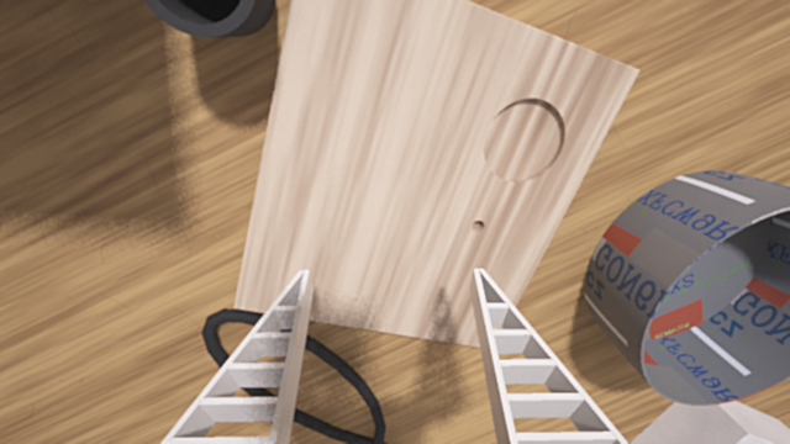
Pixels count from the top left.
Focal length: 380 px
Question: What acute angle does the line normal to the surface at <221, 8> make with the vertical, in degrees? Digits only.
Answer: 0

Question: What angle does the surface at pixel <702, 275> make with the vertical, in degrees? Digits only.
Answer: 90

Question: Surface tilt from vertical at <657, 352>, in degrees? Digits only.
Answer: 4

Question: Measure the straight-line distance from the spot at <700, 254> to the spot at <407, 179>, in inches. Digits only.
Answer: 5

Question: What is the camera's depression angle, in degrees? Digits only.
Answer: 64

